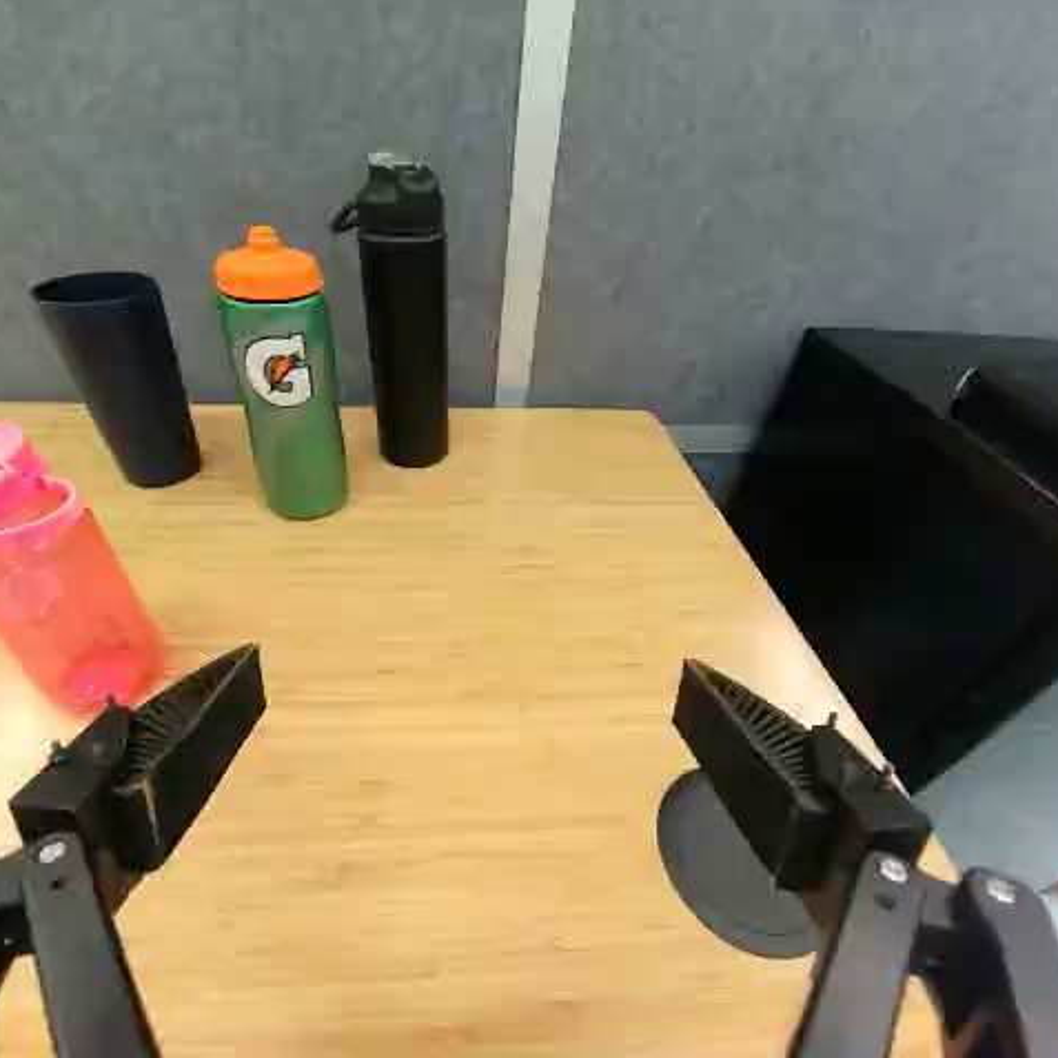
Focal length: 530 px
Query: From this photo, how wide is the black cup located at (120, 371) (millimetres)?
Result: That'd be about 84 millimetres.
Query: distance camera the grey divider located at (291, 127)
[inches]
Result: Around 19.0 inches.
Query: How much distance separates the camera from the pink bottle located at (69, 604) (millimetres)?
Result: Estimated at 262 millimetres.
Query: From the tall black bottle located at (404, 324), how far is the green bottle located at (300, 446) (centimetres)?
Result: Close to 13.7 centimetres.
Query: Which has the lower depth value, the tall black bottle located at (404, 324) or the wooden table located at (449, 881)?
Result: The wooden table is in front.
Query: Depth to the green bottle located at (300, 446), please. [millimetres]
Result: Somewhere near 424 millimetres.
